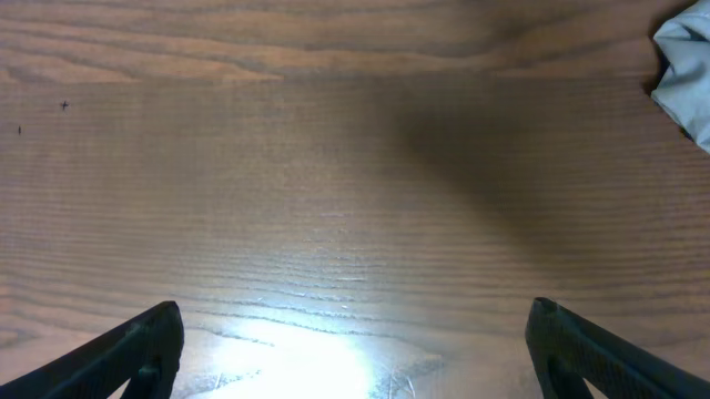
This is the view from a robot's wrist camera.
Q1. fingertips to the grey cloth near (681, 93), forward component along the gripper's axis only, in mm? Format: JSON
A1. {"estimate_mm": 140}

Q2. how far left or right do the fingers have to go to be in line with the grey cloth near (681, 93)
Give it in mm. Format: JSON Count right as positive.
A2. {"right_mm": 188}

